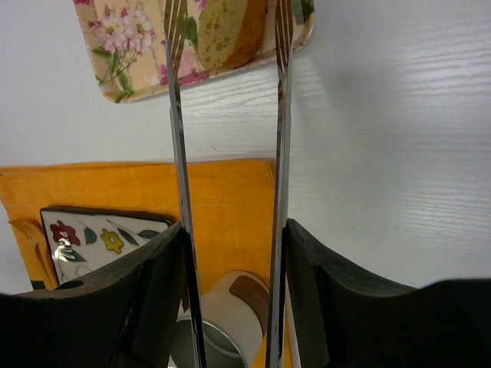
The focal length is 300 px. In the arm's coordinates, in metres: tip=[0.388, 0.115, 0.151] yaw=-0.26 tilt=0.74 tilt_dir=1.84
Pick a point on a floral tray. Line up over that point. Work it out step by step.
Floral tray: pixel (123, 30)
Going straight down, the gripper lands at: (300, 175)
Gap right in the image ≈ -0.165 m
Gap up in the image ≈ 0.126 m
Image right, in the arm's axes = (cos(yaw), sin(yaw)) = (cos(-0.26), sin(-0.26)) = (0.966, -0.257)
Image up, in the arm's axes = (-sin(yaw), cos(yaw)) = (0.257, 0.966)
Move = gap right * image right + gap up * image up = -0.165 * (0.966, -0.257) + 0.126 * (0.257, 0.966) = (-0.127, 0.164) m
New position = tip + move = (0.388, 0.115) + (-0.127, 0.164) = (0.261, 0.279) m
Distance to move = sqrt((-0.127)^2 + 0.164^2) = 0.207 m
Lined up before moving (within 0.02 m)? 0.207 >= 0.02, so no
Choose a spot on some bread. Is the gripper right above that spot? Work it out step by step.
Bread: pixel (231, 30)
Going straight down, the gripper lands at: (300, 175)
Gap right in the image ≈ -0.036 m
Gap up in the image ≈ 0.105 m
Image right, in the arm's axes = (cos(yaw), sin(yaw)) = (cos(-0.26), sin(-0.26)) = (0.966, -0.257)
Image up, in the arm's axes = (-sin(yaw), cos(yaw)) = (0.257, 0.966)
Move = gap right * image right + gap up * image up = -0.036 * (0.966, -0.257) + 0.105 * (0.257, 0.966) = (-0.008, 0.111) m
New position = tip + move = (0.388, 0.115) + (-0.008, 0.111) = (0.380, 0.226) m
Distance to move = sqrt((-0.008)^2 + 0.111^2) = 0.111 m
Lined up (within 0.02 m)? 0.111 >= 0.02, so no
